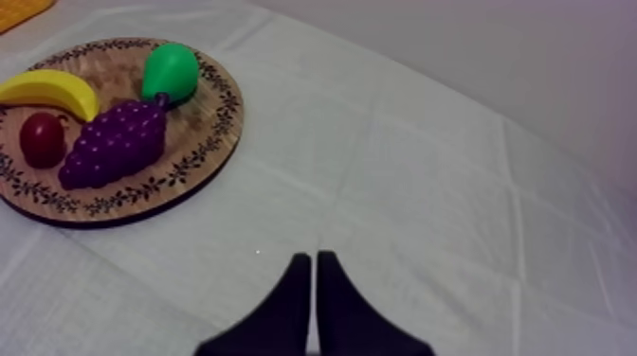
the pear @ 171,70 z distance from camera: 0.350 metres
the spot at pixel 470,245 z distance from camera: 0.357 metres
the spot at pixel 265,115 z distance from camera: 0.410 metres
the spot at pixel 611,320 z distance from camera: 0.329 metres
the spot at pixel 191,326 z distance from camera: 0.232 metres
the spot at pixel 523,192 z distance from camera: 0.453 metres
